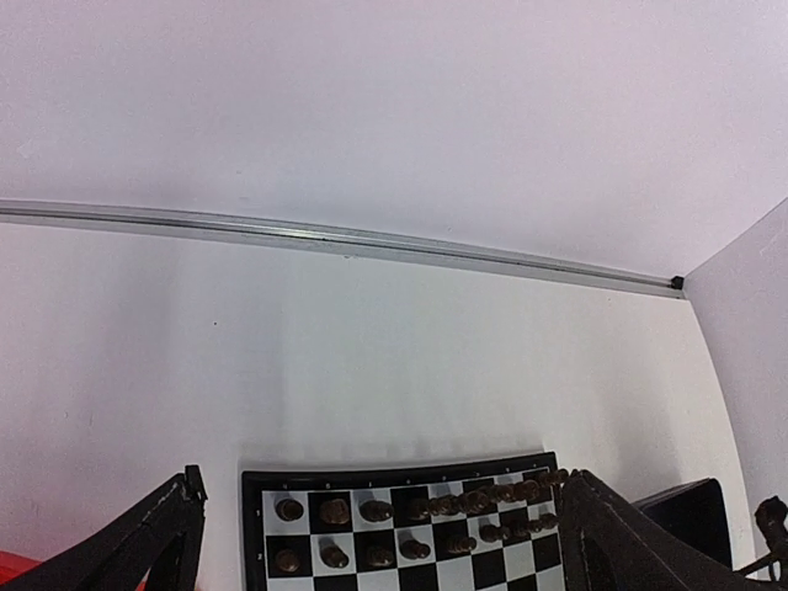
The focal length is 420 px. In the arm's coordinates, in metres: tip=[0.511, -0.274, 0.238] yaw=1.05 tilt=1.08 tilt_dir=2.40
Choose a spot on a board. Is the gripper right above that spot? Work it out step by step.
Board: at (518, 563)
Where the gripper would land: (268, 521)
Error right in the image ≈ 0.207 m
Error up in the image ≈ -0.038 m
Image right, in the arm's axes = (cos(yaw), sin(yaw)) = (cos(1.05), sin(1.05)) = (0.498, 0.867)
Image up, in the arm's axes = (-sin(yaw), cos(yaw)) = (-0.867, 0.498)
Move = error right × image right + error up × image up = 0.207 × (0.498, 0.867) + (-0.038) × (-0.867, 0.498) = (0.136, 0.161) m
New position = tip + move = (0.511, -0.274) + (0.136, 0.161) = (0.647, -0.113) m
Distance to move = √(0.136² + 0.161²) = 0.211 m
Lined up (within 0.02 m)? 0.211 ≥ 0.02, so no
